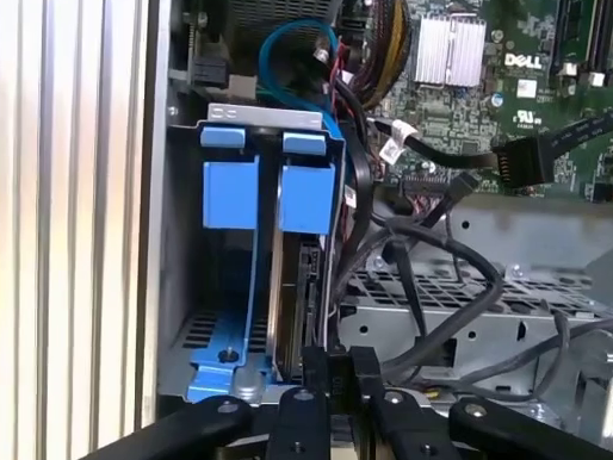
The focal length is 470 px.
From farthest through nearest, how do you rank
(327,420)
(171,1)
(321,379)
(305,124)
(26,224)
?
1. (26,224)
2. (305,124)
3. (171,1)
4. (321,379)
5. (327,420)

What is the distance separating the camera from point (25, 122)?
0.319 meters

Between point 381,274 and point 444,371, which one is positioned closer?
point 444,371

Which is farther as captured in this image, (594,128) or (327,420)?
(594,128)

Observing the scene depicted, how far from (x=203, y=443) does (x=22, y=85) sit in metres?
0.312

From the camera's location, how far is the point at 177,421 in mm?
104

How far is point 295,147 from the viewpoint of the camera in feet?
0.584

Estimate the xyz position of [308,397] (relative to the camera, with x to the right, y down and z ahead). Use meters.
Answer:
(0.000, 0.042, 0.118)

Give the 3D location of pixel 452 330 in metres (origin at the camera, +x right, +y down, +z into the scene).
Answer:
(0.073, 0.050, 0.237)

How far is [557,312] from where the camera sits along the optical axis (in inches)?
9.14

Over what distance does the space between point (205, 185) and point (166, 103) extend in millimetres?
33

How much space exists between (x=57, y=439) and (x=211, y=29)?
327mm

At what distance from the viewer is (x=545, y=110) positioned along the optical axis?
324mm

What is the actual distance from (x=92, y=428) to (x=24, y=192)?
18.4cm

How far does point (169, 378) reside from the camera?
0.207 metres

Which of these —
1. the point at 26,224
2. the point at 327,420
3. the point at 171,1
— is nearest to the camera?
the point at 327,420

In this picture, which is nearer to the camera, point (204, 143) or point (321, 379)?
point (321, 379)

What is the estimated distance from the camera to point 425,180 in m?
0.324

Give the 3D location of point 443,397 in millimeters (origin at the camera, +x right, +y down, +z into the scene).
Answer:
(70, 86, 244)

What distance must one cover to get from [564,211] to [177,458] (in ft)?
1.115

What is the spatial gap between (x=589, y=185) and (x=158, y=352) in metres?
0.313

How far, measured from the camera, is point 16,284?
0.334m

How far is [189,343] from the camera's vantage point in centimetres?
24.4
